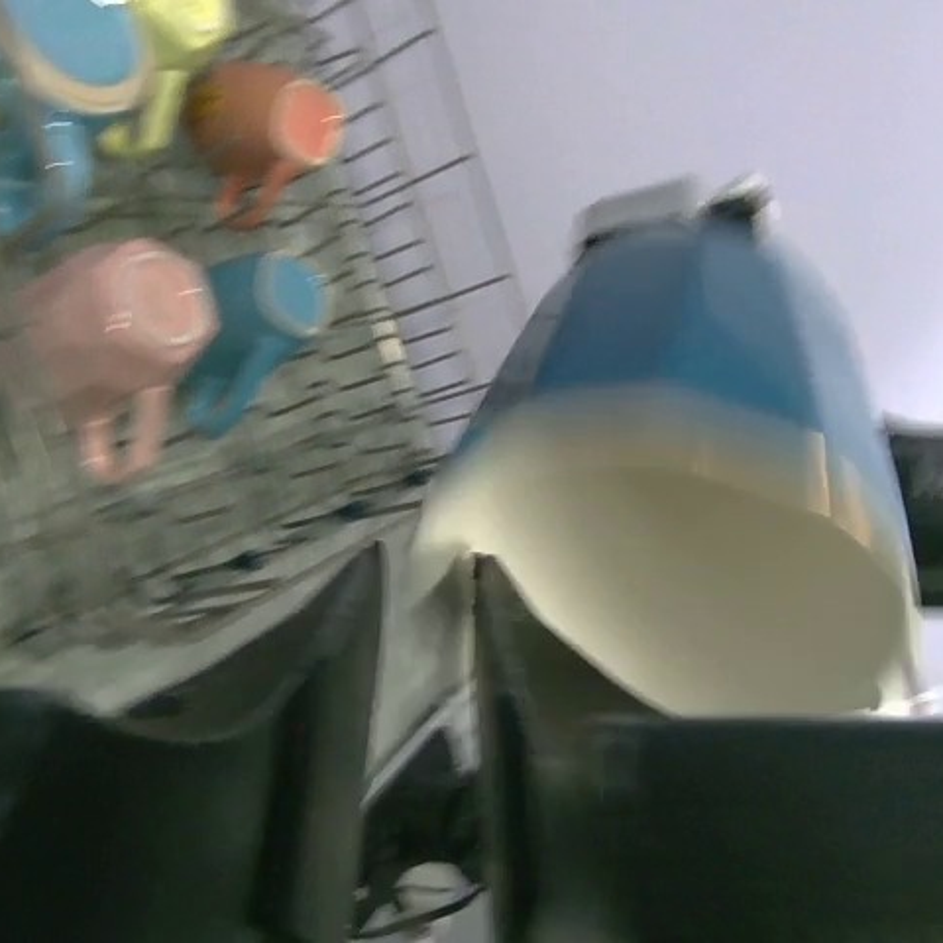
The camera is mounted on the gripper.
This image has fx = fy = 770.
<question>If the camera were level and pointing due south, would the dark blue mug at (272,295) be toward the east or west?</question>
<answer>east</answer>
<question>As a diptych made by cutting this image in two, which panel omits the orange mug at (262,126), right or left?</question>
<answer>right</answer>
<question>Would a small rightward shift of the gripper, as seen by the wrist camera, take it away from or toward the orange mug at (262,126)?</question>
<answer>away from</answer>
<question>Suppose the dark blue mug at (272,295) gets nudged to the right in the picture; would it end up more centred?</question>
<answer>yes</answer>
